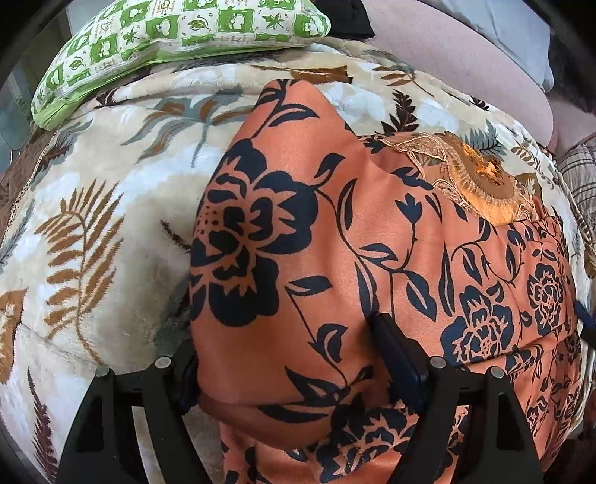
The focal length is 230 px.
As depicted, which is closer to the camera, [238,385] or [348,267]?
[238,385]

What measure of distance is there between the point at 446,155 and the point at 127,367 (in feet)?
0.95

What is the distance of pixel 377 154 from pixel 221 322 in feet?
0.54

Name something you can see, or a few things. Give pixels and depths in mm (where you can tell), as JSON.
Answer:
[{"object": "beige leaf-print blanket", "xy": [112, 231], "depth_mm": 127}, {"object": "pink cushion", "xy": [459, 63]}]

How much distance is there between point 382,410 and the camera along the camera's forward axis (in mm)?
86

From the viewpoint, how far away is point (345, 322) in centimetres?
9.1

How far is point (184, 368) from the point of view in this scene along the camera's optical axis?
0.07 m

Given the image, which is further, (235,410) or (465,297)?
(465,297)

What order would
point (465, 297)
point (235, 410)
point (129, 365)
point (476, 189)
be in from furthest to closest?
point (476, 189) → point (465, 297) → point (129, 365) → point (235, 410)

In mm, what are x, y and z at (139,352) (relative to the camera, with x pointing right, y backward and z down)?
(-89, -98, 54)

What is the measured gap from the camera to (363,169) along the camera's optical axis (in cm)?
12.6

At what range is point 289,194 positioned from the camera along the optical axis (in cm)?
9.1

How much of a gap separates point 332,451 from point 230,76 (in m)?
0.32

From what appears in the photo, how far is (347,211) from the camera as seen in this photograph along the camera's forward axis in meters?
0.11

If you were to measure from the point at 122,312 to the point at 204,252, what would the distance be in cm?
8.2

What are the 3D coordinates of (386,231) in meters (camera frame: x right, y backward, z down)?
(0.049, -0.118, -0.014)

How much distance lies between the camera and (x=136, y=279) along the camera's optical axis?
116 millimetres

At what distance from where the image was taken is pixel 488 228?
0.469 ft
